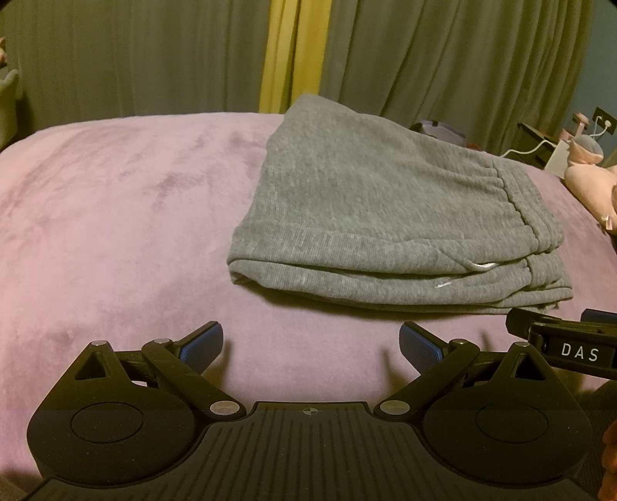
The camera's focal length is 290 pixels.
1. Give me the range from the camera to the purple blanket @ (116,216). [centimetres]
about 24.3 centimetres
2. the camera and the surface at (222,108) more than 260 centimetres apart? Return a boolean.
false
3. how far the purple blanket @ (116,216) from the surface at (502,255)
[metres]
about 0.367 metres
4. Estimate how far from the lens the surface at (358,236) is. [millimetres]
about 204 millimetres
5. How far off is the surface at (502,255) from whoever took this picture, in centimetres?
about 21.6 centimetres
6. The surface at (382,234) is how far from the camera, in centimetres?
about 21.6 centimetres
